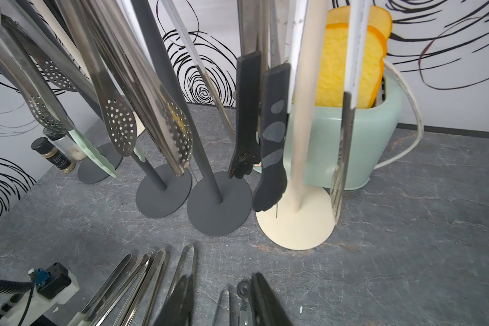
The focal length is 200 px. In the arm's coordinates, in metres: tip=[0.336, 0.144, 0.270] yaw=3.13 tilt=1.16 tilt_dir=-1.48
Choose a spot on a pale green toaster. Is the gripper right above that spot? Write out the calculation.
Pale green toaster: pixel (373, 128)
Going straight down, the gripper lands at: (261, 325)
Error right in the picture ≈ 0.177 m
Error up in the picture ≈ 0.183 m
Picture right, in the arm's axes = (cos(yaw), sin(yaw)) = (cos(3.13), sin(3.13)) = (-1.000, 0.012)
Picture up, in the arm's axes = (-sin(yaw), cos(yaw)) = (-0.012, -1.000)
Move = error right × picture right + error up × picture up = 0.177 × (-1.000, 0.012) + 0.183 × (-0.012, -1.000) = (-0.179, -0.181) m
Goal = tip + move = (0.336, 0.144) + (-0.179, -0.181) = (0.157, -0.037) m
Length of the move = √((-0.179)² + (-0.181)²) = 0.255 m
Lined up (within 0.02 m)? 0.255 ≥ 0.02, so no
